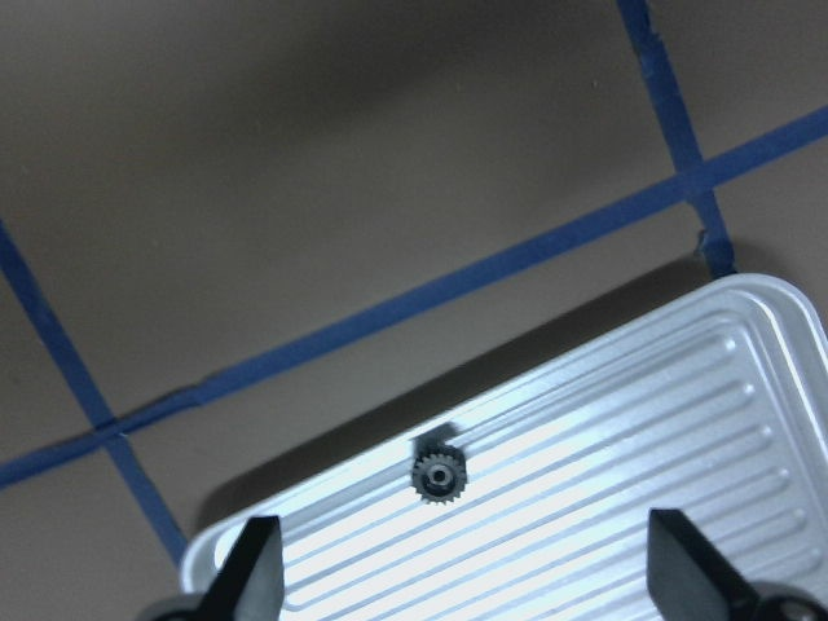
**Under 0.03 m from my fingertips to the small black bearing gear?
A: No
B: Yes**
A: No

